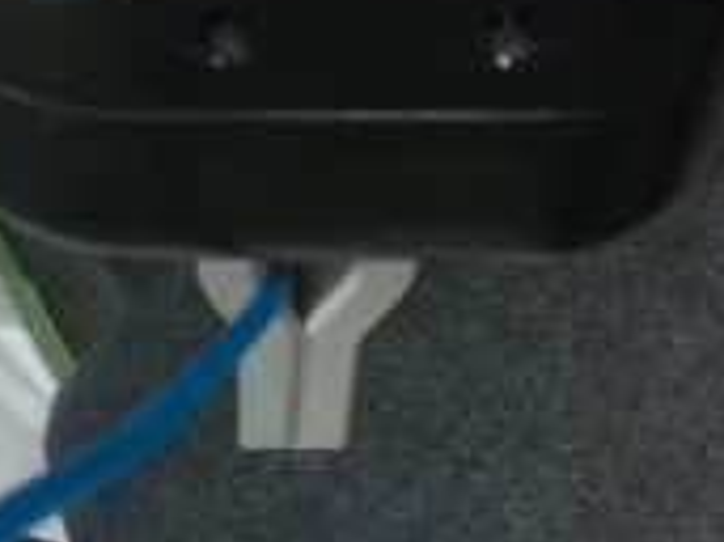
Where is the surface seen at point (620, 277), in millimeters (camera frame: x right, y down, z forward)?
(104, 3, 542)

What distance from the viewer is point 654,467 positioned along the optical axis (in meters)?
0.512

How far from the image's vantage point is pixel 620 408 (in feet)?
1.719

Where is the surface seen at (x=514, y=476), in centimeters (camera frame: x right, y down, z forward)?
(6.1, 8.3, 52.9)

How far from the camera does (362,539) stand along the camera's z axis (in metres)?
0.540

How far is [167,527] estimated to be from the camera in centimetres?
57.0

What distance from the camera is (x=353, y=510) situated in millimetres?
547

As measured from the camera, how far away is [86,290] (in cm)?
86.0

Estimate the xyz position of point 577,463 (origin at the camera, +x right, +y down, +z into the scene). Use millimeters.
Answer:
(85, 77, 522)

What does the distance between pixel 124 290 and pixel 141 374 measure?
0.792 ft

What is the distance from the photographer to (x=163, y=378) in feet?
2.031

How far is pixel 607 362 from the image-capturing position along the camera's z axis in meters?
0.532

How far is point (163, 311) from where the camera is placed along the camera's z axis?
2.114 feet
